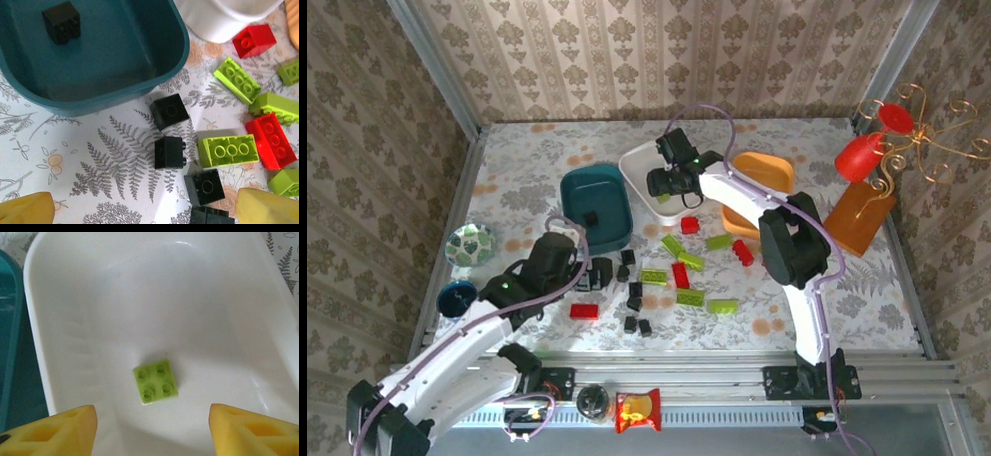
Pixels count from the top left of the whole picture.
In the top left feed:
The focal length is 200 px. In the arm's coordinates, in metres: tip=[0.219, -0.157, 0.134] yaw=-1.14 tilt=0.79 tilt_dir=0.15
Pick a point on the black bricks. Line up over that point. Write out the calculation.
Black bricks: at (171, 152)
Spot straight below the gripper: (111, 193)
Offset right in the picture: about 0.052 m
Offset up in the picture: about 0.038 m
Picture right, in the arm's axes = (cos(yaw), sin(yaw)) = (cos(-1.14), sin(-1.14)) = (0.418, -0.909)
Picture up, in the arm's axes = (-sin(yaw), cos(yaw)) = (0.909, 0.418)
Move = offset right * picture right + offset up * picture up = 0.052 * (0.418, -0.909) + 0.038 * (0.909, 0.418) = (0.056, -0.031) m
Target = tip + move = (0.219, -0.157) + (0.056, -0.031) = (0.275, -0.188) m
Distance to move = sqrt(0.056^2 + (-0.031)^2) = 0.064 m
Already lined up (within 0.02 m)? 0.064 >= 0.02, so no
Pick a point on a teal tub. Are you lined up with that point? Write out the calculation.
Teal tub: at (128, 78)
Spot straight below the gripper: (111, 193)
Offset right in the picture: about 0.014 m
Offset up in the picture: about 0.127 m
Picture right, in the arm's axes = (cos(yaw), sin(yaw)) = (cos(-1.14), sin(-1.14)) = (0.418, -0.909)
Picture up, in the arm's axes = (-sin(yaw), cos(yaw)) = (0.909, 0.418)
Move = offset right * picture right + offset up * picture up = 0.014 * (0.418, -0.909) + 0.127 * (0.909, 0.418) = (0.121, 0.040) m
Target = tip + move = (0.219, -0.157) + (0.121, 0.040) = (0.340, -0.117) m
Distance to move = sqrt(0.121^2 + 0.040^2) = 0.127 m
Lined up (within 0.02 m)? 0.127 >= 0.02, so no
